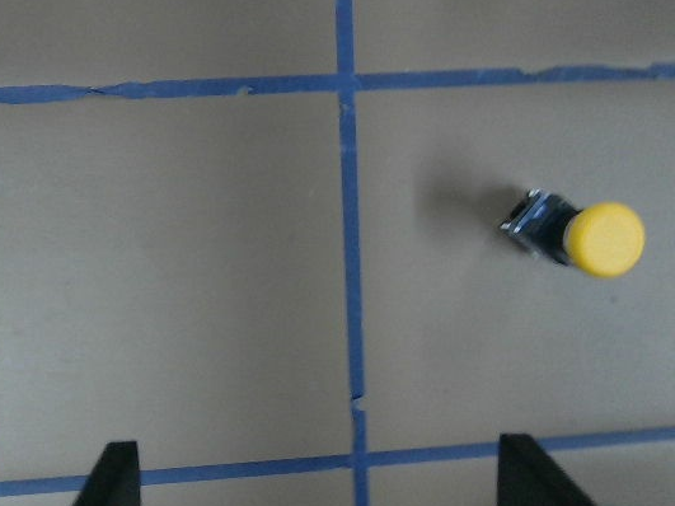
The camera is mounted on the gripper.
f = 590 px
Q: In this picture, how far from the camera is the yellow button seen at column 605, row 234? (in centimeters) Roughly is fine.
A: 29 centimeters.
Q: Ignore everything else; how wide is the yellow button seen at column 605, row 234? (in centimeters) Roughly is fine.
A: 4 centimeters.
